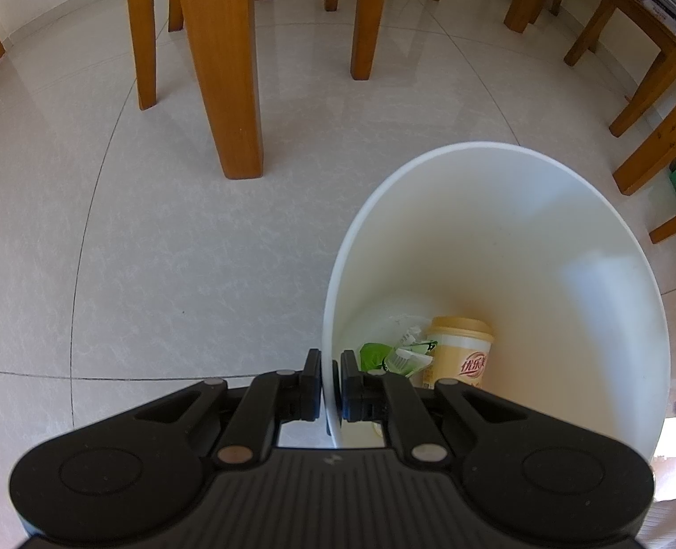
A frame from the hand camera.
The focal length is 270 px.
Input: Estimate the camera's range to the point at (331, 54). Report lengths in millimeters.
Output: Estimated at 478 mm.
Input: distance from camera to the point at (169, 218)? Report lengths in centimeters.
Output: The point at (169, 218) sits about 33.9 cm away.
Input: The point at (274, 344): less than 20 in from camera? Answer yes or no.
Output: Yes
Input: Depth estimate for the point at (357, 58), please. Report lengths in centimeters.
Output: The camera is 40.0 cm from the point at (357, 58).
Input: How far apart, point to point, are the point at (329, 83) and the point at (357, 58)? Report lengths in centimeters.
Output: They're about 7.5 cm apart.
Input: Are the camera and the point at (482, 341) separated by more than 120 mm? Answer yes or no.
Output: Yes
